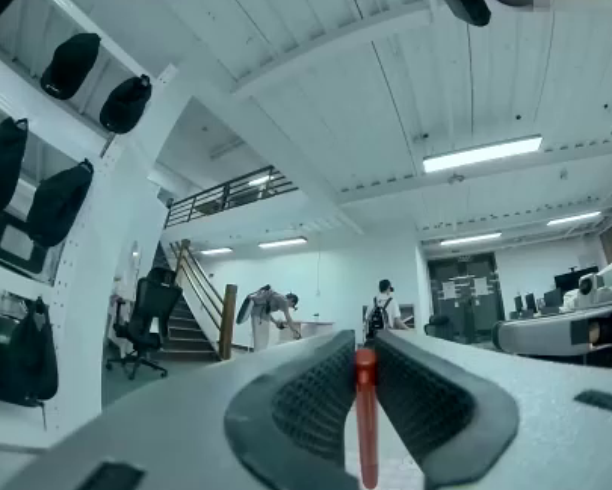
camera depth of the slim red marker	0.10 m.
